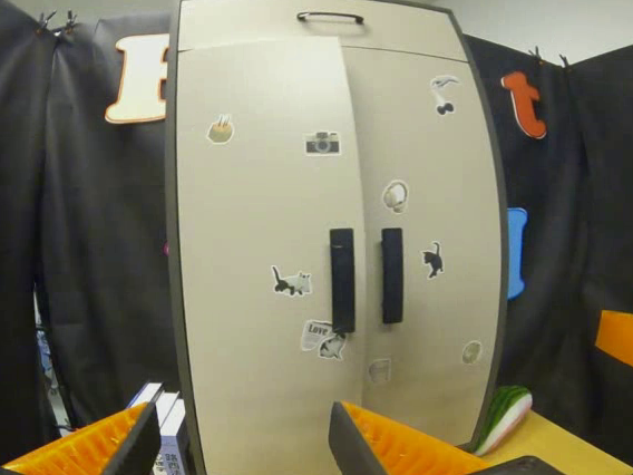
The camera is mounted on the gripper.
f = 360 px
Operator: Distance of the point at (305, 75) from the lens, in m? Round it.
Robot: Roughly 0.42 m from the viewpoint.
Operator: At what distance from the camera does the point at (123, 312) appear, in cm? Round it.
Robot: Estimated at 76 cm.
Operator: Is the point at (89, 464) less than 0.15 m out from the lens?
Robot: Yes.
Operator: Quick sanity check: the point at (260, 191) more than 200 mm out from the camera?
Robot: Yes.
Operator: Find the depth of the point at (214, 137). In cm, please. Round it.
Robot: It's roughly 43 cm from the lens.
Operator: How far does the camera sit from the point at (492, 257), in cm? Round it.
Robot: Depth: 50 cm.
